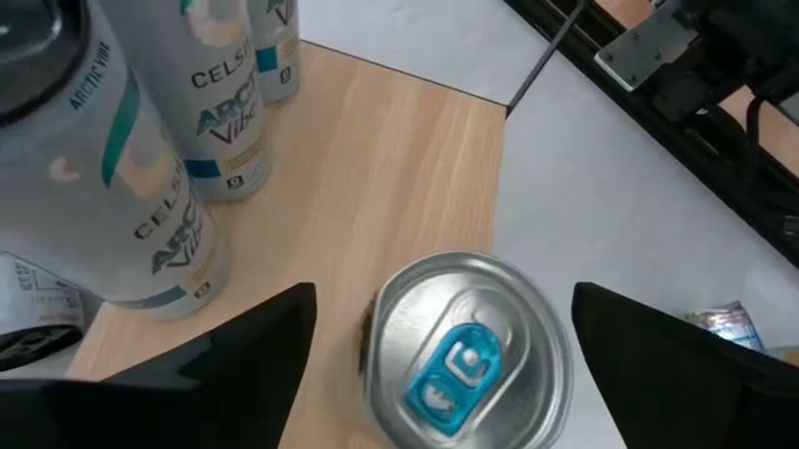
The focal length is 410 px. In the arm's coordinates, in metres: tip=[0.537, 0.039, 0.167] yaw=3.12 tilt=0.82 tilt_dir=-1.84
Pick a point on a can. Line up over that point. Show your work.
Can: at (467, 379)
Where the gripper would land: (440, 298)
Error right in the picture ≈ 0.001 m
Error up in the picture ≈ -0.022 m
Picture right, in the arm's axes = (cos(yaw), sin(yaw)) = (cos(3.12), sin(3.12)) = (-1.000, 0.022)
Picture up, in the arm's axes = (-sin(yaw), cos(yaw)) = (-0.022, -1.000)
Move = error right × picture right + error up × picture up = 0.001 × (-1.000, 0.022) + (-0.022) × (-0.022, -1.000) = (-0.001, 0.022) m
Goal = tip + move = (0.537, 0.039) + (-0.001, 0.022) = (0.536, 0.061) m
Length of the move = √((-0.001)² + 0.022²) = 0.022 m
Lined up already (within 0.02 m)? 0.022 ≥ 0.02, so no
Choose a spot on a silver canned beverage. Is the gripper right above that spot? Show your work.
Silver canned beverage: at (184, 36)
Where the gripper would land: (440, 298)
Error right in the picture ≈ -0.082 m
Error up in the picture ≈ 0.080 m
Picture right, in the arm's axes = (cos(yaw), sin(yaw)) = (cos(3.12), sin(3.12)) = (-1.000, 0.022)
Picture up, in the arm's axes = (-sin(yaw), cos(yaw)) = (-0.022, -1.000)
Move = error right × picture right + error up × picture up = -0.082 × (-1.000, 0.022) + 0.080 × (-0.022, -1.000) = (0.080, -0.082) m
Goal = tip + move = (0.537, 0.039) + (0.080, -0.082) = (0.617, -0.043) m
Length of the move = √(0.080² + (-0.082)²) = 0.115 m
Lined up (within 0.02 m)? 0.115 ≥ 0.02, so no
